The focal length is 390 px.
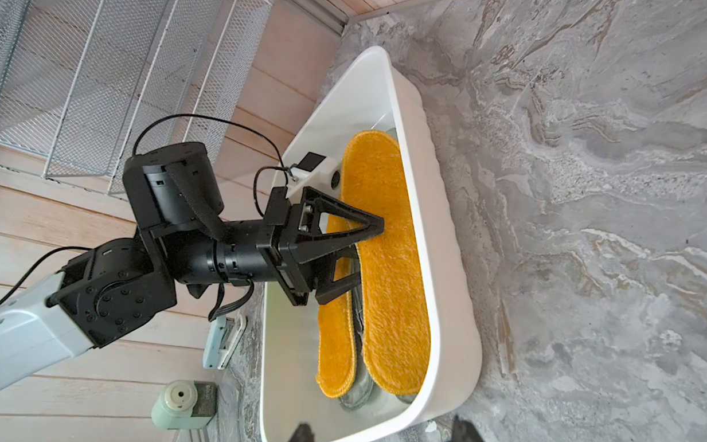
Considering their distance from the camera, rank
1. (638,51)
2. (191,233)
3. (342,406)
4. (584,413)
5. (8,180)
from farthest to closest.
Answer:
(8,180) > (342,406) > (191,233) > (638,51) > (584,413)

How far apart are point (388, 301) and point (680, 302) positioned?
0.192 m

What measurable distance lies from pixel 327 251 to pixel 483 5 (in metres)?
0.289

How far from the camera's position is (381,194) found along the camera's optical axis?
13.47 inches

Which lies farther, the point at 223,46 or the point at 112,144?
the point at 112,144

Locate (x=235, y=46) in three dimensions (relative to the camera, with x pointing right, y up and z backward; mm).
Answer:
(-164, 230, -566)

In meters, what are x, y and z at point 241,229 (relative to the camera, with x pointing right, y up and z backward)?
(-0.091, -0.006, -0.330)

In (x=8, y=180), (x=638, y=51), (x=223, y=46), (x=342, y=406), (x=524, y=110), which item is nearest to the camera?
(x=638, y=51)

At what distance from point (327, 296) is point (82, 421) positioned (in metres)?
0.653

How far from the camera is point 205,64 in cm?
62.9

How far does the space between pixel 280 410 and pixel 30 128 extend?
513 mm

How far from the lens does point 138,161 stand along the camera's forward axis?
0.305 m

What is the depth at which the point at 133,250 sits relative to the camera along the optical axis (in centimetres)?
32.5

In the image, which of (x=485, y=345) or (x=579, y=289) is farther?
(x=485, y=345)

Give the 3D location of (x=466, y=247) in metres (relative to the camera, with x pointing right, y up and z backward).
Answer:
(0.098, -0.021, -0.322)

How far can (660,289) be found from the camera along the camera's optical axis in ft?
0.658

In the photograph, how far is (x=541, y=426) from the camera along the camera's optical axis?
0.234 metres

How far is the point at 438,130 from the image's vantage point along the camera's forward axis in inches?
15.52

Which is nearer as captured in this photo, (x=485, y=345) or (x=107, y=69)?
(x=485, y=345)

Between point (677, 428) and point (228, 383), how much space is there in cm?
64.2

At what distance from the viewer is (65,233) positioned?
64.9cm

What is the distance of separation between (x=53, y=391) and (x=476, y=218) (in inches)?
29.82

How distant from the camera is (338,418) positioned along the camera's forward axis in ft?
1.204
